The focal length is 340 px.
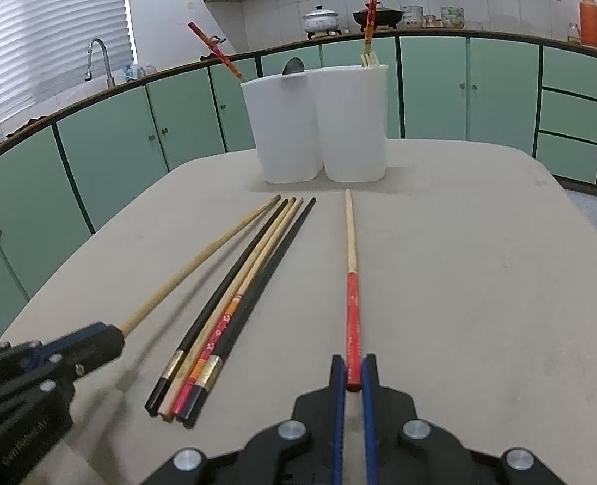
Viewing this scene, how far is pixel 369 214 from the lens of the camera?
0.928ft

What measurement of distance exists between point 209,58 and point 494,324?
2136 millimetres

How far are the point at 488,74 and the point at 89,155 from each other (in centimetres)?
187.9

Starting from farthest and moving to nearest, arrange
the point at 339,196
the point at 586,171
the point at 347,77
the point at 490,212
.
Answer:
1. the point at 586,171
2. the point at 339,196
3. the point at 347,77
4. the point at 490,212

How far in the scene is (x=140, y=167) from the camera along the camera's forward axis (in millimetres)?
1467

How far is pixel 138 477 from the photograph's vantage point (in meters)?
0.117

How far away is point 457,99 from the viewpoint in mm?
1464

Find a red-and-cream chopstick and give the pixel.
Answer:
(351,276)

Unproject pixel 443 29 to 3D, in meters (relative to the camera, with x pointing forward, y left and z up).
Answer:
(1.308, -0.657, 1.100)

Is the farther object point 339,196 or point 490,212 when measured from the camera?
point 339,196

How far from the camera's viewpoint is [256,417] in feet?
0.456

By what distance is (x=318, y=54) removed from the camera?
175.7cm

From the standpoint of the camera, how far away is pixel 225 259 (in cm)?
26.3

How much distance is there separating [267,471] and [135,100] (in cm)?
168.3

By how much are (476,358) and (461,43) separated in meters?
1.707

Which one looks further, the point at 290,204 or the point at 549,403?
the point at 290,204

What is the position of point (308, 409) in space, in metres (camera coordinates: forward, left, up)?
(0.084, -0.002, -0.046)

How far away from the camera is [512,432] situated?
0.102 m
